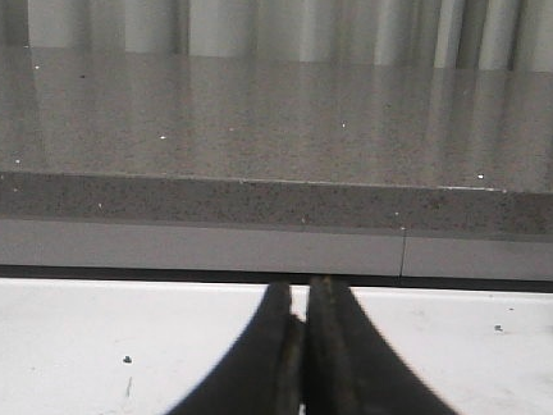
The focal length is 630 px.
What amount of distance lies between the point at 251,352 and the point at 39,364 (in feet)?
1.27

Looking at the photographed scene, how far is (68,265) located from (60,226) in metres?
0.04

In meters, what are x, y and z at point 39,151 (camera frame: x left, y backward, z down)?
(0.208, -0.565, -0.049)

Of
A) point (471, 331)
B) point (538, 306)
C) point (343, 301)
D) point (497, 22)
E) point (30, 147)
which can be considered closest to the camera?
point (343, 301)

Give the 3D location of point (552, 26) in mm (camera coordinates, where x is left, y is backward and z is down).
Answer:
(-482, -1069, -317)

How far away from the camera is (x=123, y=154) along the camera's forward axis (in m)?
0.56

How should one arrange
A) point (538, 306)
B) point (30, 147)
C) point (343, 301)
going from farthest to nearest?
point (30, 147) > point (538, 306) > point (343, 301)

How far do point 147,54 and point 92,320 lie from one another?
2.273ft

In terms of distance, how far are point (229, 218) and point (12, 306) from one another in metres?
0.18

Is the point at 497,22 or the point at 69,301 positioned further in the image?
the point at 497,22

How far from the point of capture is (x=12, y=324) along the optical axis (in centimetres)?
48.2

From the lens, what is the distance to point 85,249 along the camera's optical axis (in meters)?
0.55

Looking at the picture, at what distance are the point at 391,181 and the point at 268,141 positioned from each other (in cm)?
15.1

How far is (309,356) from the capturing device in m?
0.11

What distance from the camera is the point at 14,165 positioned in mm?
527

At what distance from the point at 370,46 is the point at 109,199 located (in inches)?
27.93

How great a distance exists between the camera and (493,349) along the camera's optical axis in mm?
465

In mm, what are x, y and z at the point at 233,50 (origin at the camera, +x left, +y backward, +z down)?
(75, -1103, -276)

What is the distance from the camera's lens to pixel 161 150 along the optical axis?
58.1 centimetres

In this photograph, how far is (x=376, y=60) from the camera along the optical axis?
1098 millimetres

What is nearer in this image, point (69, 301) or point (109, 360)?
point (109, 360)

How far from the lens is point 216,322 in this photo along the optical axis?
493 mm
